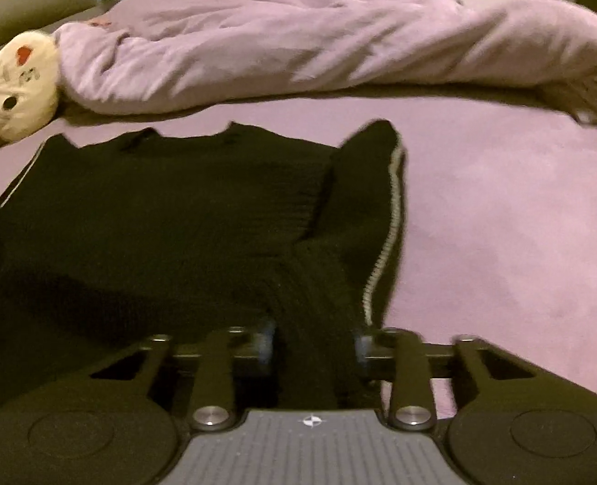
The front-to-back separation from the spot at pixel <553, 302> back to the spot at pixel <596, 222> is 0.04 metres.
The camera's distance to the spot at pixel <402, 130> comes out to 0.36 metres.
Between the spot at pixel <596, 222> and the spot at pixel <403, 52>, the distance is 0.34 metres.
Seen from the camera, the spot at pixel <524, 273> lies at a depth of 0.20 metres.
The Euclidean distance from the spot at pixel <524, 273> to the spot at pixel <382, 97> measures 0.34 metres.
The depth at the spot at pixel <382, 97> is 0.44 metres.
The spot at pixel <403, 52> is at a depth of 0.41 metres.
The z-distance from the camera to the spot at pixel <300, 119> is 0.42 metres.
